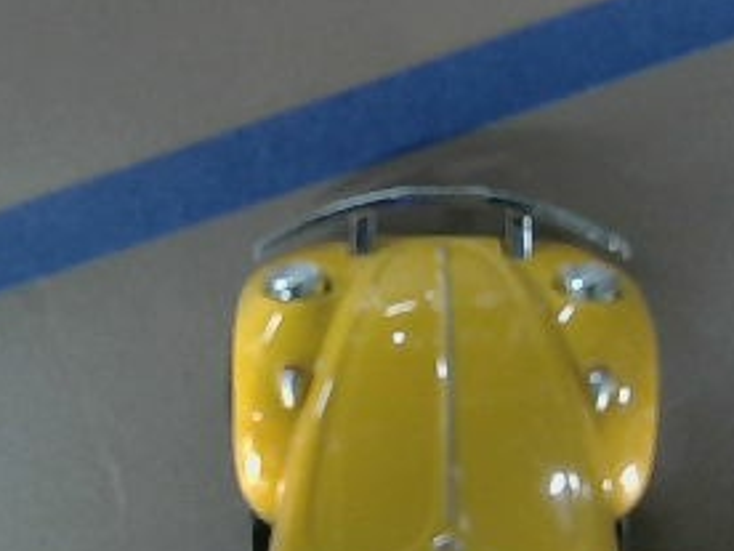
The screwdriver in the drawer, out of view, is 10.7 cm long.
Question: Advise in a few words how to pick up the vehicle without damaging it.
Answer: Grip the body sides gently, avoiding the bumper

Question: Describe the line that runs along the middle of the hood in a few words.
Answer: Thin, straight, silvery strip

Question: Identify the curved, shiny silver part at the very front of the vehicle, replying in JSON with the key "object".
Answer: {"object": "bumper"}

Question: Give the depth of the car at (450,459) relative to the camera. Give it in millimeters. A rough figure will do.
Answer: It's 129mm away.

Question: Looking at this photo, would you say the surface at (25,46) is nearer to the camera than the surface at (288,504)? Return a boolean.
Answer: False

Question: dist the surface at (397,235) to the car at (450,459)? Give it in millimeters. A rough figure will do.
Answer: It's about 38mm.

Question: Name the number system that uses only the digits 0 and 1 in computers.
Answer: Binary

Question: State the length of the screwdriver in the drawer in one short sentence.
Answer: The screwdriver is 10.7 cm long.

